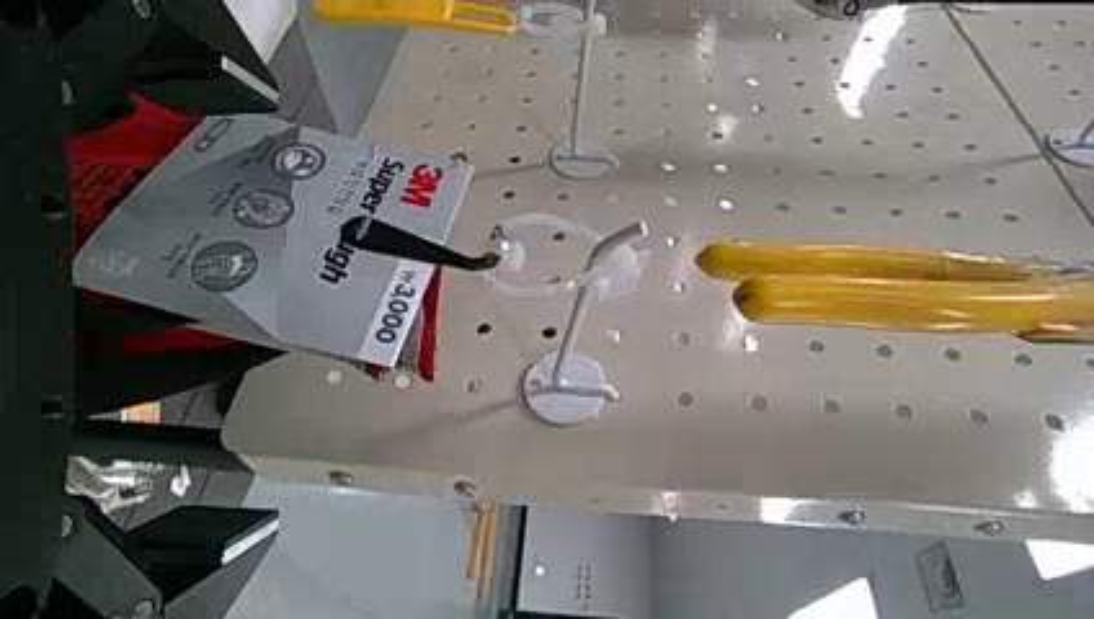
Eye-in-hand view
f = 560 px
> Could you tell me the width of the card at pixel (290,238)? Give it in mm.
A grasp on the card at pixel (290,238) requires a jaw opening of about 84 millimeters.
